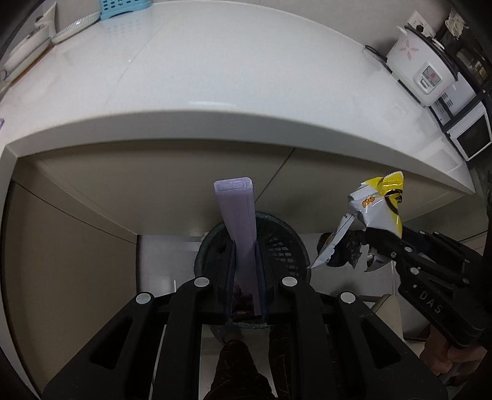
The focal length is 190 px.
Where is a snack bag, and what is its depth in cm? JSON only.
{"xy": [374, 209], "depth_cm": 12.8}
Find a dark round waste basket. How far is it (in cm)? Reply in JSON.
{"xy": [285, 242], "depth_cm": 50.2}
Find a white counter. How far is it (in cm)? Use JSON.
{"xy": [215, 67], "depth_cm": 15.9}
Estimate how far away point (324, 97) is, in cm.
17.6
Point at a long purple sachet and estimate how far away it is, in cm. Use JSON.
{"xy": [236, 209], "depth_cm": 13.0}
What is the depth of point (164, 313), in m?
0.064
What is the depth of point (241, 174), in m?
0.286
